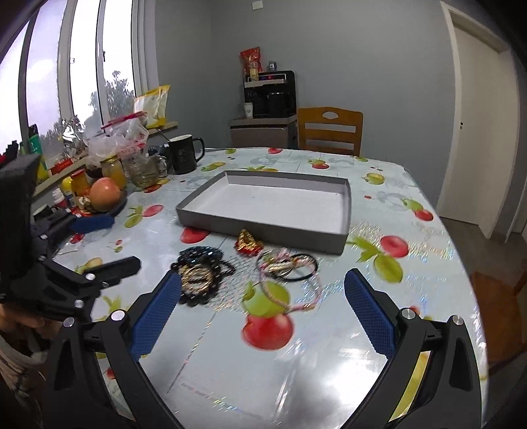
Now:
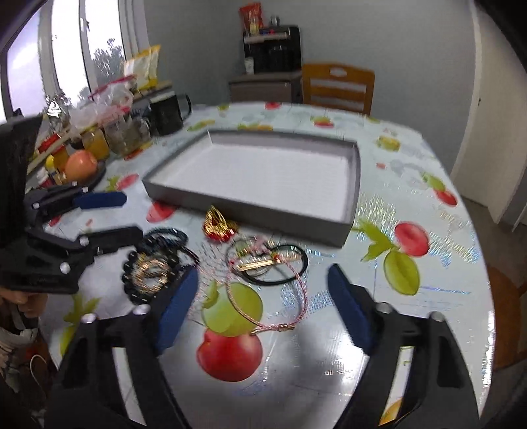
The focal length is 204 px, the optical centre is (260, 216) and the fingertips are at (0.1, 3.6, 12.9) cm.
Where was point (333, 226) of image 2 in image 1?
[333, 239]
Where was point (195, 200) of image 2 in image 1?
[224, 225]
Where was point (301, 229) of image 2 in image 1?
[310, 243]
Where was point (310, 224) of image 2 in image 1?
[316, 239]
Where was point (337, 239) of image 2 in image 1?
[337, 249]
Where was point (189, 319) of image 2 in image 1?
[233, 309]
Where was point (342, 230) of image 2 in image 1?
[340, 242]
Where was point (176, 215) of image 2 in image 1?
[208, 237]
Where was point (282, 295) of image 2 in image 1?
[302, 287]
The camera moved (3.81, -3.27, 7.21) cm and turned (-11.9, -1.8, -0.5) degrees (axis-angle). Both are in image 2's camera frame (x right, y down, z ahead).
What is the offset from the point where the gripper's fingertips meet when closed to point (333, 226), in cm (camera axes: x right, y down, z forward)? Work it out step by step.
Match in image 1: (333, 239)
Lens distortion: small
Without the rotation = (333, 239) rotated by (11.9, 1.8, 0.5) degrees = (340, 197)
Parallax in y = 197 − 226 = -29 px
Pixels from centre = 197 − 216 = -19 px
Depth = (focal length × move down − pixels from centre × move ahead) / parallax = (204 × (-3.27) − (-19) × 7.21) / (-29) = (-667.08 − (-136.99)) / (-29) = -530.09 / (-29) = 18.3 cm
Right of the camera ≈ 6.8 cm
Down from the camera ≈ 0.9 cm
From the fingertips = (right, down, depth) − fingertips = (6.8, 0.9, 18.3) − (0.1, 3.6, 12.9) = (6.7, -2.7, 5.4) cm
If I closed now, would that point be between the fingertips? no
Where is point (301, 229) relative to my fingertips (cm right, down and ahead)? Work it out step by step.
Match in image 1: (310, 243)
Lens distortion: small
Without the rotation = (310, 243) rotated by (11.9, 1.8, 0.5) degrees = (316, 201)
Parallax in y = 201 − 229 = -28 px
Pixels from centre = 201 − 216 = -15 px
Depth = (focal length × move down − pixels from centre × move ahead) / parallax = (204 × (-3.27) − (-15) × 7.21) / (-28) = (-667.08 − (-108.15)) / (-28) = -558.93 / (-28) = 20.0 cm
Right of the camera = (x − centre x) × depth / focal length = (301 − 260) × 20.0 / 204 = 4.0 cm
Down from the camera = (y − centre y) × depth / focal length = (229 − 216) × 20.0 / 204 = 1.3 cm
From the fingertips = (right, down, depth) − fingertips = (4.0, 1.3, 20.0) − (0.1, 3.6, 12.9) = (3.9, -2.3, 7.1) cm
If I closed now, would that point be between the fingertips? no
